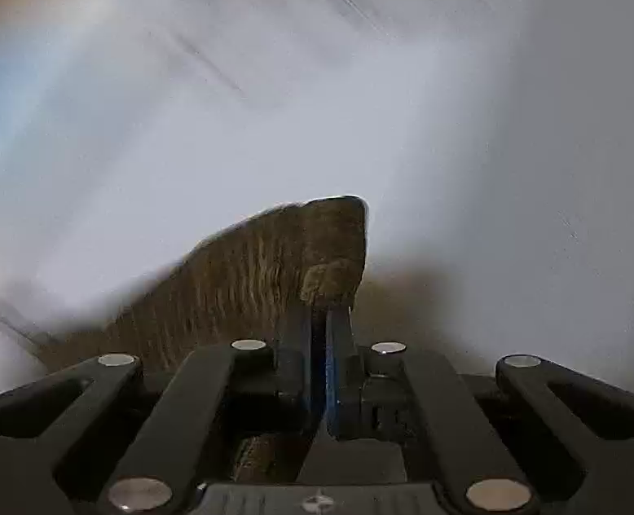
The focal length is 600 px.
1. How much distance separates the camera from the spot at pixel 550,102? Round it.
Depth: 0.27 m.
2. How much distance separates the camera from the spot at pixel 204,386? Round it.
Depth: 0.09 m.
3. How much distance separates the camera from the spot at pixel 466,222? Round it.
Depth: 0.26 m.
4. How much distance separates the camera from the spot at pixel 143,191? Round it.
Depth: 0.39 m.
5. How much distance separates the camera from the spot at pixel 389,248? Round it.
Depth: 0.27 m.
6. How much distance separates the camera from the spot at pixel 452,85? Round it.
Depth: 0.31 m.
